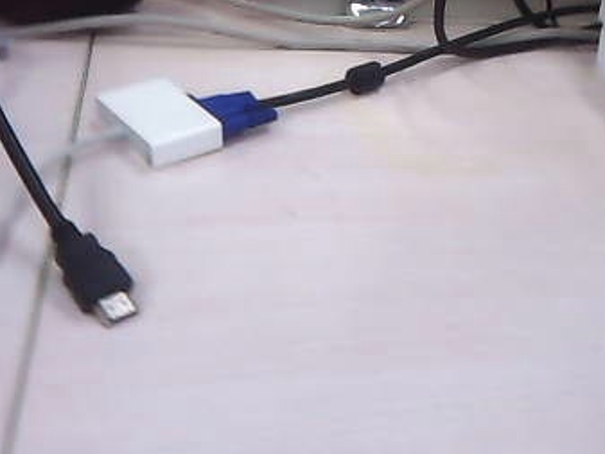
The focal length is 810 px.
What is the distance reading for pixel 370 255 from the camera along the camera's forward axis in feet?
1.18

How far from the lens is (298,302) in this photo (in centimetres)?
33.1

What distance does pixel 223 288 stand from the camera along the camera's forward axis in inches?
13.24

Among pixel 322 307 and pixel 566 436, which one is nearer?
pixel 566 436

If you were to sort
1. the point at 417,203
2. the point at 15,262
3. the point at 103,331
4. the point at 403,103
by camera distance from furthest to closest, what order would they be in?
the point at 403,103 > the point at 417,203 > the point at 15,262 > the point at 103,331

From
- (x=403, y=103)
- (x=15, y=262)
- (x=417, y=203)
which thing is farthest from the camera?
(x=403, y=103)

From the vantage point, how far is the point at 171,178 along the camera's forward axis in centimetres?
40.0

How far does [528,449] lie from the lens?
276 millimetres

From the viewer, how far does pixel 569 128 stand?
46.9cm

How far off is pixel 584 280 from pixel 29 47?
35.0 cm

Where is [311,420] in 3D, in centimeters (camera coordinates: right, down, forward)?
(0.3, 6.7, 28.3)

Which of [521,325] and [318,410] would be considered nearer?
[318,410]

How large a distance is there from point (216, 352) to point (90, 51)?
271 mm

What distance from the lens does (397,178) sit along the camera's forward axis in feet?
1.35

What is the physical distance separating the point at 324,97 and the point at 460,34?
14.0cm

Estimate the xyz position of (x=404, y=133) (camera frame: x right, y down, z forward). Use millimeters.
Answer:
(57, -52, 450)

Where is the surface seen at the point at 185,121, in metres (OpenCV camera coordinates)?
(-0.058, -0.053, 0.416)

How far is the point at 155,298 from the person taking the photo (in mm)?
329

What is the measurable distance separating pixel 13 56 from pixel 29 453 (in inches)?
11.54

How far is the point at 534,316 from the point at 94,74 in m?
0.29

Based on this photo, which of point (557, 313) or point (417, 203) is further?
point (417, 203)

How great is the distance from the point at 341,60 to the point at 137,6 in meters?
0.15

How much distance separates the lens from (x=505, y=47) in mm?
548
